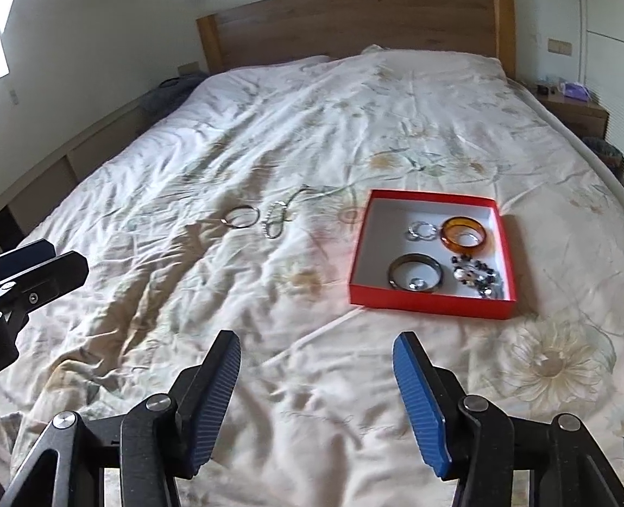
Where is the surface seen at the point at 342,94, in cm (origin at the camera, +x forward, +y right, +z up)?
(112.2, 11.1, 57.7)

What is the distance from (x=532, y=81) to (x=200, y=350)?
215.0 centimetres

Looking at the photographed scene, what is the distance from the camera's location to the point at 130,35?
1.611m

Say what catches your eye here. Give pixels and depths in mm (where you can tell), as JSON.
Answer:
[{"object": "chain", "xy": [279, 213]}, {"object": "amber bangle", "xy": [464, 232]}, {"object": "dark bangle", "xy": [416, 273]}, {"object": "red tray", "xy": [428, 300], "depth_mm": 369}, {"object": "silver bangle", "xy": [239, 216]}, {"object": "beaded bracelet", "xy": [477, 276]}]

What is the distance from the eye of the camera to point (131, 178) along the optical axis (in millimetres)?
898

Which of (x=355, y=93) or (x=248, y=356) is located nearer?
(x=248, y=356)

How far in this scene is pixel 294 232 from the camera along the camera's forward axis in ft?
1.794

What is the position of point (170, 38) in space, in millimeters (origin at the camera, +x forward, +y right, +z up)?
(1769, -957, 1444)

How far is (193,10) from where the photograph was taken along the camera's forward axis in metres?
1.624

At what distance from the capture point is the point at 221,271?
51.3 cm

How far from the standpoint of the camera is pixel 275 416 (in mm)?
321

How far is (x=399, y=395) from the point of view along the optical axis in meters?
0.308

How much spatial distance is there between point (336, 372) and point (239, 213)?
0.383 meters

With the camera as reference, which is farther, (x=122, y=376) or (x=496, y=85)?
(x=496, y=85)

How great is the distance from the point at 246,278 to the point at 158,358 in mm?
178

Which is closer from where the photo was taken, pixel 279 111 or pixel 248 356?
pixel 248 356

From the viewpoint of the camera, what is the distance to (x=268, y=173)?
721 mm

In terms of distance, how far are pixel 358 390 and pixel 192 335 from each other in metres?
0.236
